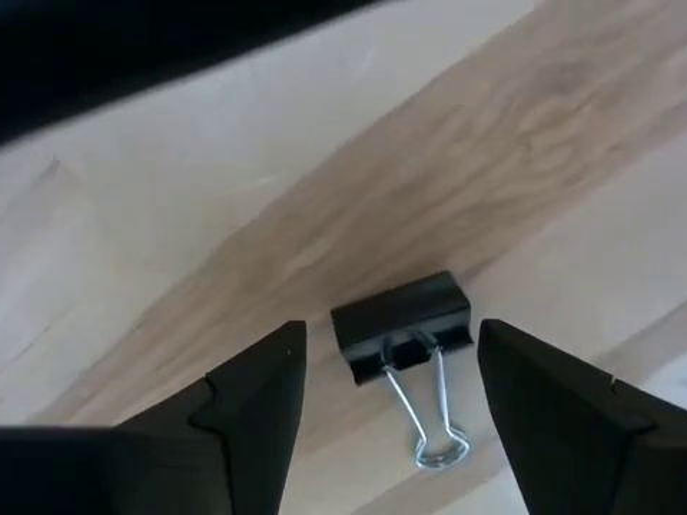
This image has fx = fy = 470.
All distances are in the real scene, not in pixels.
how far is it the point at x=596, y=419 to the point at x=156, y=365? 100 millimetres
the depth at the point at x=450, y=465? 133 millimetres
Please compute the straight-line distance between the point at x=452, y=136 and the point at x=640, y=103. 48 millimetres
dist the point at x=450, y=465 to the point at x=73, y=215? 119 millimetres
